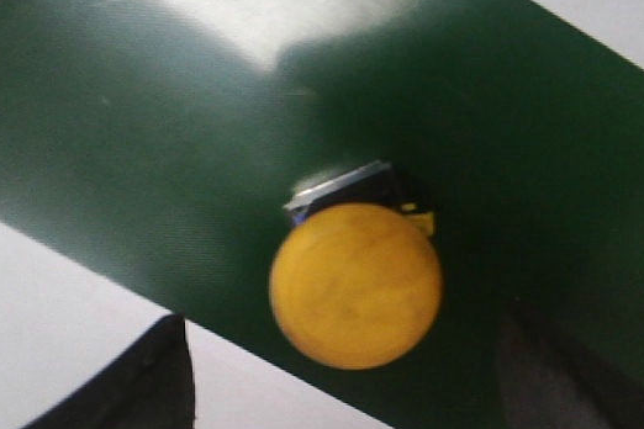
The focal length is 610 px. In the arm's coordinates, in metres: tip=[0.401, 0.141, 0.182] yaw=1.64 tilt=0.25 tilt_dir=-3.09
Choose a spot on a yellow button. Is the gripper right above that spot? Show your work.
Yellow button: at (355, 284)
Going straight down, the gripper lands at: (352, 303)
Gap right in the picture ≈ 0.000 m
Gap up in the picture ≈ 0.005 m
Picture right, in the arm's axes = (cos(yaw), sin(yaw)) = (cos(1.64), sin(1.64)) = (-0.069, 0.998)
Picture up, in the arm's axes = (-sin(yaw), cos(yaw)) = (-0.998, -0.069)
Move = gap right * picture right + gap up * picture up = 0.000 * (-0.069, 0.998) + 0.005 * (-0.998, -0.069) = (-0.005, 0.000) m
Target = tip + move = (0.401, 0.141) + (-0.005, 0.000) = (0.396, 0.141) m
Distance to move = sqrt((-0.005)^2 + 0.000^2) = 0.005 m
Lined up (within 0.02 m)? 0.005 < 0.02, so yes
